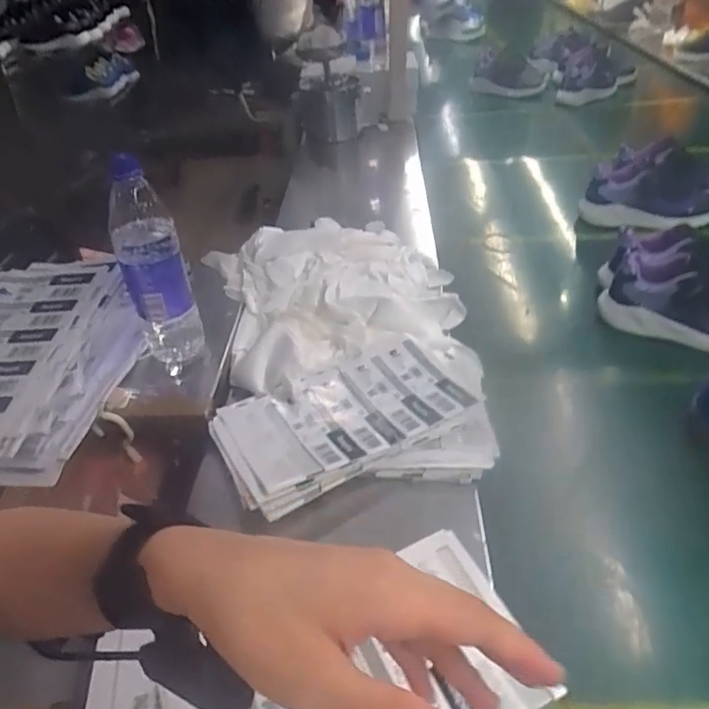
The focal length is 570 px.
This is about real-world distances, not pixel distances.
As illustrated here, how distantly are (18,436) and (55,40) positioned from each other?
6.383 ft

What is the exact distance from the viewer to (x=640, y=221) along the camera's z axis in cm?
89.9

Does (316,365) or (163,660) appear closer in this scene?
(163,660)

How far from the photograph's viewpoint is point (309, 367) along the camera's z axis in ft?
2.096

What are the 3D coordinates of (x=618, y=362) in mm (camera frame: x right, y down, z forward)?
(351, 10, 756)

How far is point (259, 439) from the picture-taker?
22.01 inches

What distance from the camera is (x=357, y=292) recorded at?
71.7cm

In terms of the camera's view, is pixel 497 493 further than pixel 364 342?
No

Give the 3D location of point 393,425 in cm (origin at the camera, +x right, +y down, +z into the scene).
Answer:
(3.8, 7.0, 55.7)

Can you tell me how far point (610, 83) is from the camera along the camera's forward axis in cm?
143.0

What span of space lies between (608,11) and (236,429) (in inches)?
95.81

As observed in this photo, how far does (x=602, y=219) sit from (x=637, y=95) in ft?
2.808

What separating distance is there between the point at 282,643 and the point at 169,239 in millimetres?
469

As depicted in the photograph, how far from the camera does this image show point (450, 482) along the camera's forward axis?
1.723ft

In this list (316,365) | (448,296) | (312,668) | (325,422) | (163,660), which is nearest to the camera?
(312,668)

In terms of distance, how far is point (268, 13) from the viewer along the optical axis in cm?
217.1

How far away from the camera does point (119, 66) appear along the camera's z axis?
7.404ft

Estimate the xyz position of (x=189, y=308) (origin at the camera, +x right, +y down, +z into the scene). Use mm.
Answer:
(-182, -51, 625)

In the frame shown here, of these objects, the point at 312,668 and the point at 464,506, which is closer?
the point at 312,668

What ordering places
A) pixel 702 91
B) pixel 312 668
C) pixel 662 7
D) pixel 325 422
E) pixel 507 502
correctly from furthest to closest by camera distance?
pixel 662 7 → pixel 702 91 → pixel 325 422 → pixel 507 502 → pixel 312 668

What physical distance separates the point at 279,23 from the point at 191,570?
7.462ft

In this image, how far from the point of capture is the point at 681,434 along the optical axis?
22.99 inches

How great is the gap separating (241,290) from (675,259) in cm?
55.0
